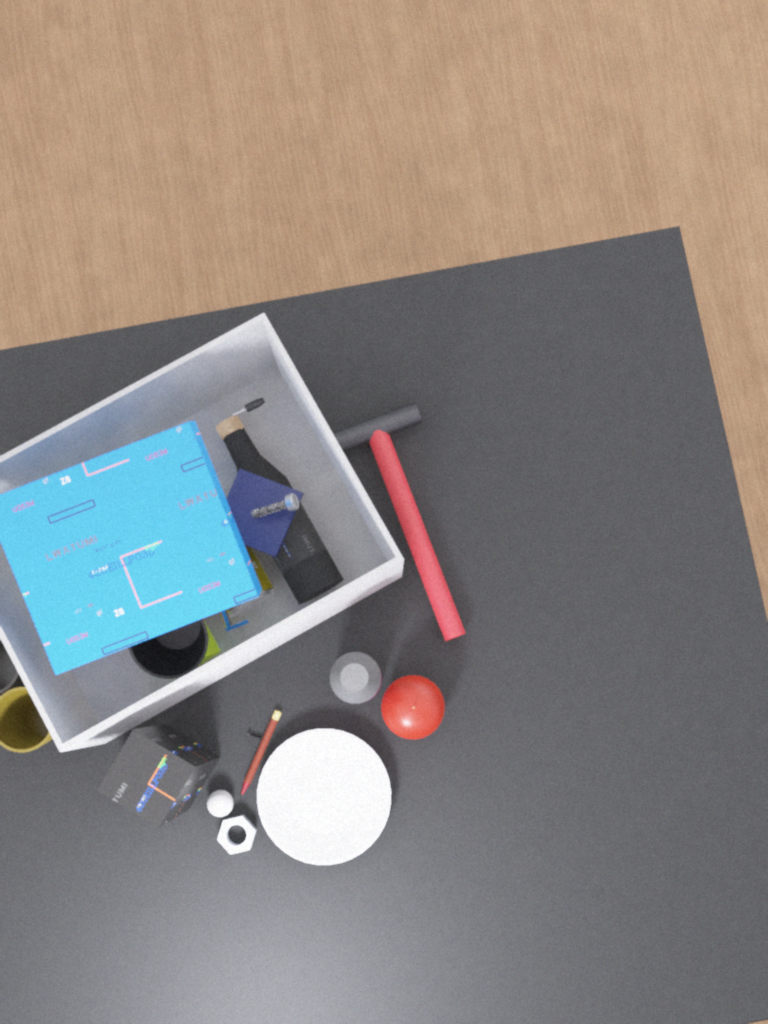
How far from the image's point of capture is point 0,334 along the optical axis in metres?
2.571

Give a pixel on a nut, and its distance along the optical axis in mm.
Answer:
(226,840), 1566 mm

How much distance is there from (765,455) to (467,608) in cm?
112.2

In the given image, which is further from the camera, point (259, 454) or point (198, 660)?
point (259, 454)

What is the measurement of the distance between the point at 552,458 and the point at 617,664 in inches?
10.12

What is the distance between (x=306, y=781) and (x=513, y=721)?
25.2 centimetres

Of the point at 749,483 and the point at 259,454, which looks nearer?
the point at 259,454

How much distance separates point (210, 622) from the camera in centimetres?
161.6

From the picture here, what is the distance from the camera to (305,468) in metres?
1.639

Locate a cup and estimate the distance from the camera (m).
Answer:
(21, 722), 1.579 m

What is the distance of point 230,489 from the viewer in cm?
156.7

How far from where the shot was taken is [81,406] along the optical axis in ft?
5.423

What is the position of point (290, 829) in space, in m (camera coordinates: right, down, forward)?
(-0.108, 0.367, 1.577)

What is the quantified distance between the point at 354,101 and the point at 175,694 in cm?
152.7

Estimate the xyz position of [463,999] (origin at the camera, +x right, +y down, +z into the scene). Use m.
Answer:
(0.091, 0.558, 1.562)

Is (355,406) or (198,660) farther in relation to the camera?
(355,406)

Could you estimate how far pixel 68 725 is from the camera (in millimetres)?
1450

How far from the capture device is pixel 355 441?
162.2cm

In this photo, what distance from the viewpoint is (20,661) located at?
55.12 inches
